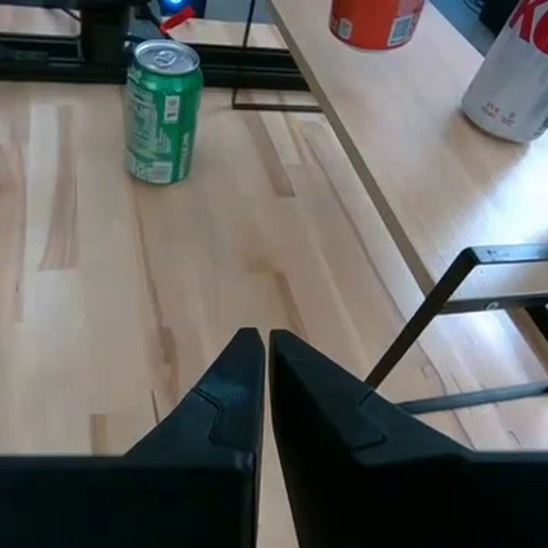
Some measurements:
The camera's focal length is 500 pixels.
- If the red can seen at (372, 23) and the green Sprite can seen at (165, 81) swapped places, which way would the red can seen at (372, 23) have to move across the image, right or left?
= left
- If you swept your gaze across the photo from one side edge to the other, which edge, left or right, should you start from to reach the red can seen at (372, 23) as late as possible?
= left
